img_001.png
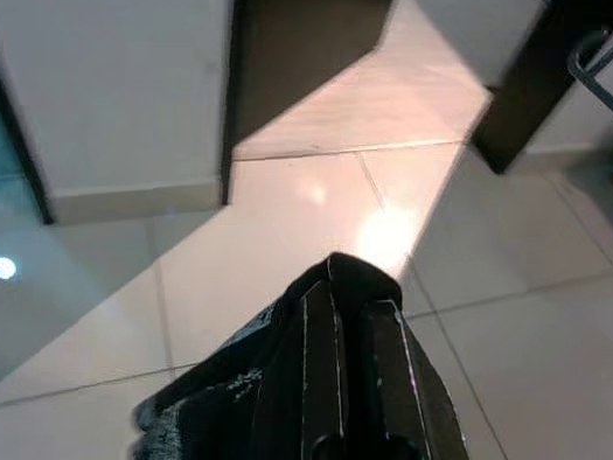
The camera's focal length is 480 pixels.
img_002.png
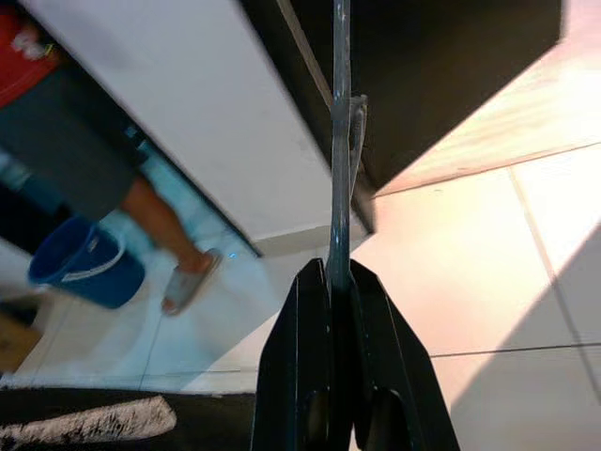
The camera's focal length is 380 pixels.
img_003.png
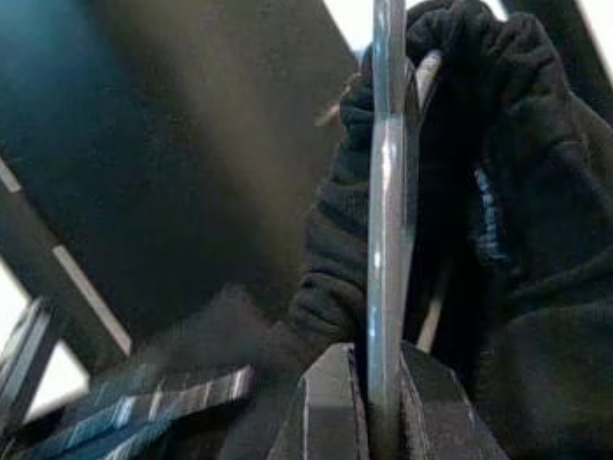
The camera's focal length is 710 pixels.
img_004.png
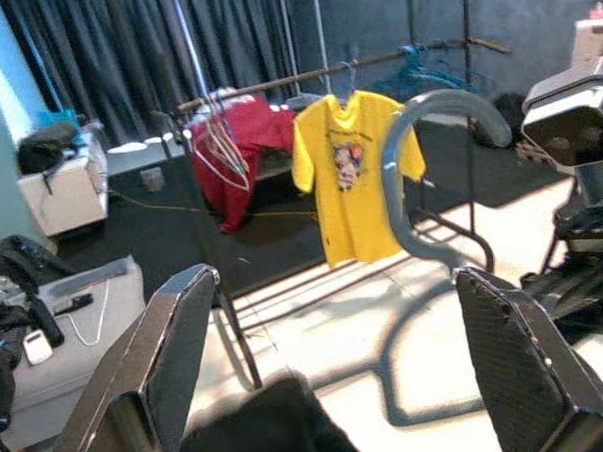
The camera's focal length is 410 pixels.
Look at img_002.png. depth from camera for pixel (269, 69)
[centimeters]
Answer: 69.1cm
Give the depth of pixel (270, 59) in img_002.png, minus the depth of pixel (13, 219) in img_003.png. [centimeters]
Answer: -19.0cm
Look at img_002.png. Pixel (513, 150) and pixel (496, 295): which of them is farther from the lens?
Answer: pixel (513, 150)
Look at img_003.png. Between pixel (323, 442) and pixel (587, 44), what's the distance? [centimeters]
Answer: 98.1cm
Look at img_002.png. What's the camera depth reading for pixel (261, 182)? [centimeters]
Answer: 91.5cm
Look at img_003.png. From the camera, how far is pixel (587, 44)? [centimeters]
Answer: 94.5cm
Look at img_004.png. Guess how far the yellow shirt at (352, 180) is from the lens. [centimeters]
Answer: 131.3cm
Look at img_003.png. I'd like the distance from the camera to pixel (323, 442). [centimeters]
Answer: 7.7cm
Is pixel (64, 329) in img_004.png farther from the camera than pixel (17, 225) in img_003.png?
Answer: yes
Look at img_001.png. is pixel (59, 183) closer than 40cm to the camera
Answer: no
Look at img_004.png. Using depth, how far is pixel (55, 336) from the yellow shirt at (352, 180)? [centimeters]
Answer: 93.6cm
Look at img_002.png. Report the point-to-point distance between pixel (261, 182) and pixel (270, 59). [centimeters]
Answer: 30.0cm
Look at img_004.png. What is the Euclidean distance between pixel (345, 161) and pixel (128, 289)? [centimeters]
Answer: 76.1cm
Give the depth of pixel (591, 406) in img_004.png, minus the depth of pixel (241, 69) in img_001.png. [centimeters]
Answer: -77.0cm
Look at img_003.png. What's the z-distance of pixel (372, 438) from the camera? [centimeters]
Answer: 8.5cm
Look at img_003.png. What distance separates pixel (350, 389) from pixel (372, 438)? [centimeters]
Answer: 0.7cm
